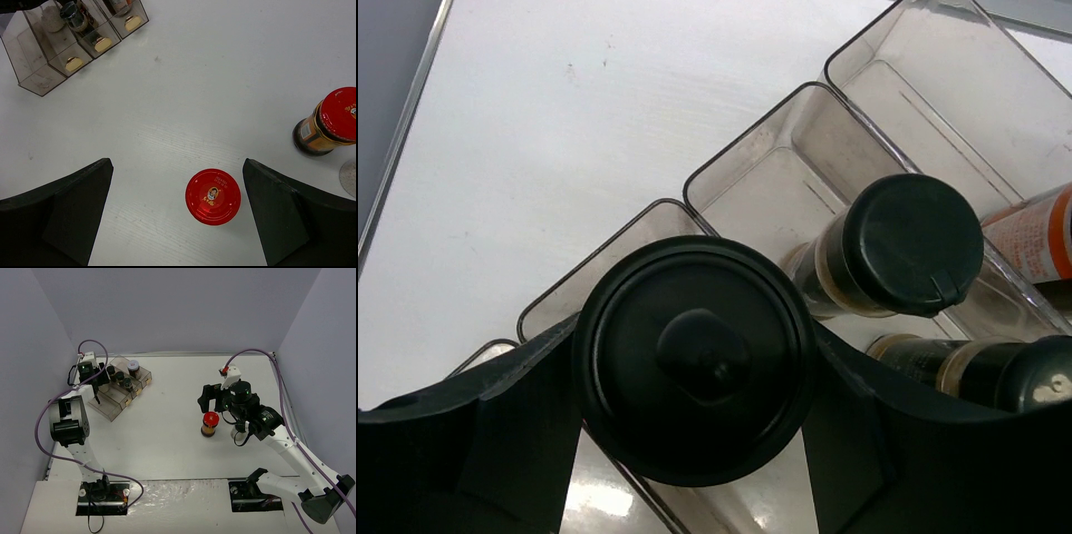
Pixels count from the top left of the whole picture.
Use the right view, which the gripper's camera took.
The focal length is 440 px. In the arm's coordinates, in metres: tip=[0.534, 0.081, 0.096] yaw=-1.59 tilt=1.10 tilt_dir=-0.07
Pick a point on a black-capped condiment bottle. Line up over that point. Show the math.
Black-capped condiment bottle: at (693, 361)
Going straight down, the gripper lands at: (694, 323)
Offset right in the image ≈ -0.004 m
Offset up in the image ≈ -0.014 m
Image right, in the arm's axes = (cos(yaw), sin(yaw)) = (cos(-1.59), sin(-1.59)) = (-0.019, -1.000)
Image up, in the arm's axes = (-sin(yaw), cos(yaw)) = (1.000, -0.019)
Move = offset right × image right + offset up × image up = -0.004 × (-0.019, -1.000) + (-0.014) × (1.000, -0.019) = (-0.014, 0.004) m
New position = tip + move = (0.534, 0.081) + (-0.014, 0.004) = (0.520, 0.085) m
Distance to move = √((-0.014)² + 0.004²) = 0.015 m
Lined up before moving (within 0.02 m)? 0.015 < 0.02, so yes
